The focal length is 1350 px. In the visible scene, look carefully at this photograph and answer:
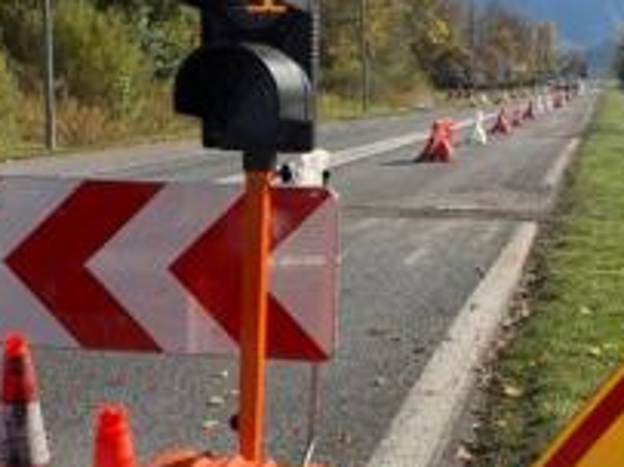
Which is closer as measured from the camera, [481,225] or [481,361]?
[481,361]

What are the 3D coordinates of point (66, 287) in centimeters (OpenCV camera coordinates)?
(-83, 18, 464)

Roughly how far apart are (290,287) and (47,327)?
34.3 inches

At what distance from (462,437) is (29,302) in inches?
83.3

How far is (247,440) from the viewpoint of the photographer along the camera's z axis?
4.19 metres

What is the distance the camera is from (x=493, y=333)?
8.18m

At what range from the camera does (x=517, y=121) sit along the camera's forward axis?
43962mm

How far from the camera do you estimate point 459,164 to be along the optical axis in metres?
23.4

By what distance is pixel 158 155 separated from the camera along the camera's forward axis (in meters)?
26.4

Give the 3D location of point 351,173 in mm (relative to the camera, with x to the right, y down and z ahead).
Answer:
(633, -932, 21076)

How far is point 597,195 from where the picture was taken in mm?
16537

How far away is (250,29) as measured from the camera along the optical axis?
12.3 ft

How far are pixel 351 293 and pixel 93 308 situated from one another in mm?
5142

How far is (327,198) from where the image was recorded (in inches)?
172

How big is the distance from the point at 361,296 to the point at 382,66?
6550 centimetres

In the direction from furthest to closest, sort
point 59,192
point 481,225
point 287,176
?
1. point 481,225
2. point 287,176
3. point 59,192

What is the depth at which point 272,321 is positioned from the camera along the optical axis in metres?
4.47

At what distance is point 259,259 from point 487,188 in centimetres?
1466

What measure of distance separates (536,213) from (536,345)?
7.84 m

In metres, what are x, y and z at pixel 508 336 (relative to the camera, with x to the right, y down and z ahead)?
(1.19, 0.62, 8.08)

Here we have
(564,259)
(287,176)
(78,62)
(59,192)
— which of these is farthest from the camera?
(78,62)

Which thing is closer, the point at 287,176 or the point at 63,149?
the point at 287,176

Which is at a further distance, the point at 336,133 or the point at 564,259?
the point at 336,133
